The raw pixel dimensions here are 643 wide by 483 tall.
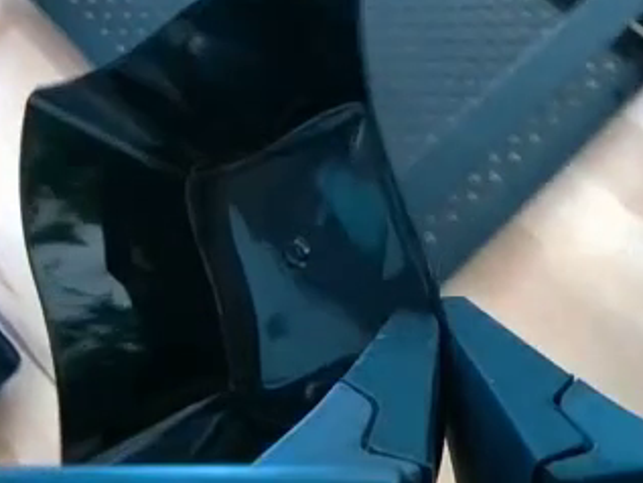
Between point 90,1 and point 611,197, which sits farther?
point 90,1

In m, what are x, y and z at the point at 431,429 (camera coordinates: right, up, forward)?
(0.011, -0.019, 0.067)

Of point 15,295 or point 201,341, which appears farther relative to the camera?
point 15,295

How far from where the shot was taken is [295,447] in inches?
2.49

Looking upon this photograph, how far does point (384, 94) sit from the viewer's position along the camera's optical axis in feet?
1.184

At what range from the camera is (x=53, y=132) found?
0.603 feet

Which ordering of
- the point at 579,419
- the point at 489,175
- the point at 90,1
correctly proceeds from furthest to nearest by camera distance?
the point at 90,1 → the point at 489,175 → the point at 579,419

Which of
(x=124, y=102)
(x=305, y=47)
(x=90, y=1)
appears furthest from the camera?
(x=90, y=1)

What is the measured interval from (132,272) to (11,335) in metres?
0.201

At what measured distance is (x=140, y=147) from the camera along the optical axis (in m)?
0.182

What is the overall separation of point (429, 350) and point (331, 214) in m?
0.071

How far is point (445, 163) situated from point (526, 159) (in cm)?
17.0

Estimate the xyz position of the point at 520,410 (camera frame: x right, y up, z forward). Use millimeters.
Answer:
(21, -18, 67)

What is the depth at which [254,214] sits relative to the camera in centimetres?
16.8

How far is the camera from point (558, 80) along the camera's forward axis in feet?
0.617

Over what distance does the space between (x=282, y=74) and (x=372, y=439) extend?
0.378 feet

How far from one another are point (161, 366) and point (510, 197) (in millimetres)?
216

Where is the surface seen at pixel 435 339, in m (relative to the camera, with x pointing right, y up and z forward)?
(0.015, -0.013, 0.087)

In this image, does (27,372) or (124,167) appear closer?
(124,167)

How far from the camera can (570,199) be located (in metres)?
0.333

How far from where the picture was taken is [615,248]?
32.2 cm

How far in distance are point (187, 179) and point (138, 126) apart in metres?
0.019

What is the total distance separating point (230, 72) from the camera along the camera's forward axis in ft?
0.539
